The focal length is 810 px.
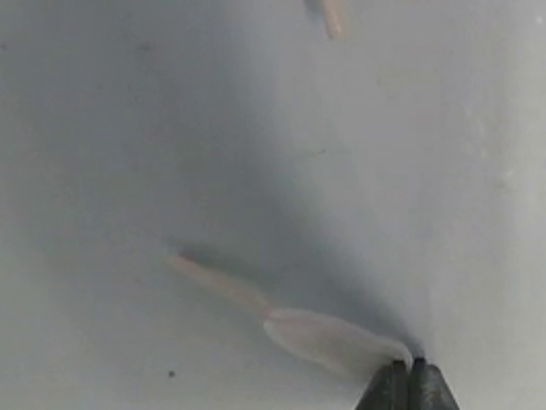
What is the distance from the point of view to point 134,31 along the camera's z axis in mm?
118

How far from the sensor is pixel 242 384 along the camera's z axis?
14.7 cm

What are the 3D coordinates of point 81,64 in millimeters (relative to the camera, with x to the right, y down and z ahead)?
(-26, -19, 120)

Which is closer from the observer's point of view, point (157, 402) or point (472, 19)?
point (472, 19)

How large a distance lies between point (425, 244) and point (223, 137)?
38 millimetres

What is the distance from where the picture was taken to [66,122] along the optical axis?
124 millimetres

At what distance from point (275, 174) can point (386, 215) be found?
19mm

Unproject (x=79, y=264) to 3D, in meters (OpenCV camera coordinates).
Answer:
(-0.030, 0.010, 0.135)

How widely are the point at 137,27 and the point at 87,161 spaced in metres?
0.022

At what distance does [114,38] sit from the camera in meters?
0.118

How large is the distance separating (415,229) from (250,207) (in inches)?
1.07

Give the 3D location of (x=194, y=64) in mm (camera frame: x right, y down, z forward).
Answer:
(-11, -20, 120)

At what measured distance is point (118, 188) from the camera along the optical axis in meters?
0.129

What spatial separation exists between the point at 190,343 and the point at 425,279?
1.66 inches

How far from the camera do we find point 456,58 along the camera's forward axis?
0.120 m

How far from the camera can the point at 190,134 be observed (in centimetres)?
12.5

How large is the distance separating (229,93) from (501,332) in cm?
6.6

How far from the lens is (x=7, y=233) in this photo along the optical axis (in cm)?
13.2

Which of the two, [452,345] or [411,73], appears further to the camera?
[452,345]

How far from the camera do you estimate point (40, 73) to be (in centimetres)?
12.1
